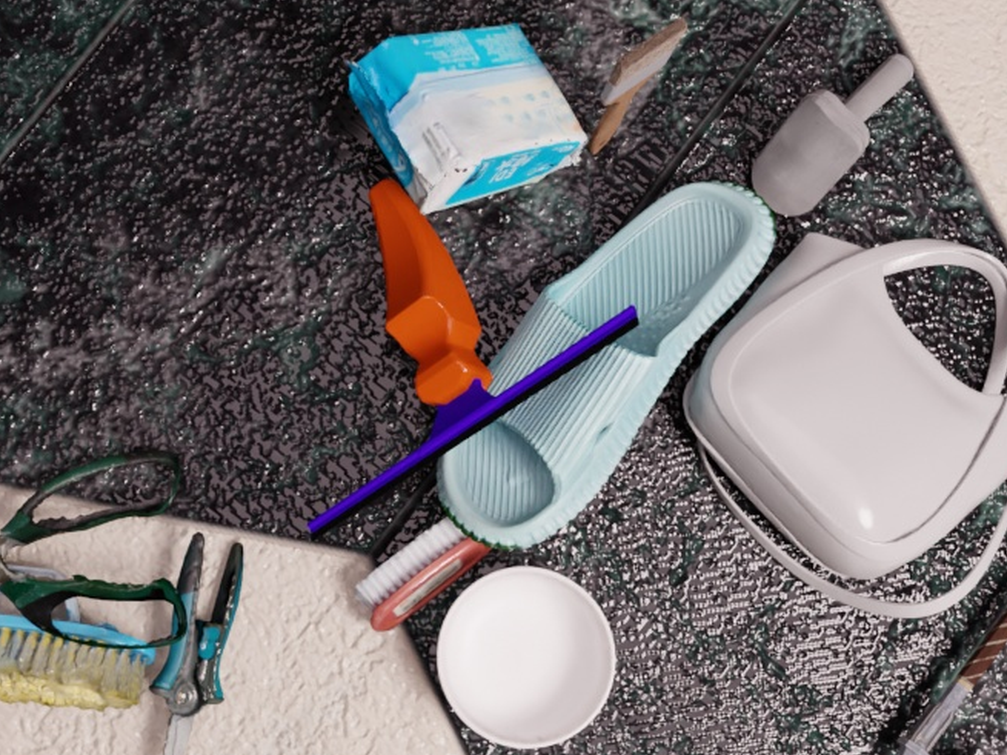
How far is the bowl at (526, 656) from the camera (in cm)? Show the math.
Opposite edges: (526, 565), (526, 749)
Real size ≈ 10.9 cm
Size in the image = 749 - 565 = 184 px
Focal length ≈ 1410 px
Distance from the camera = focal length * real size / size in the image = 1410 * 10.9 / 184 = 83.5 cm
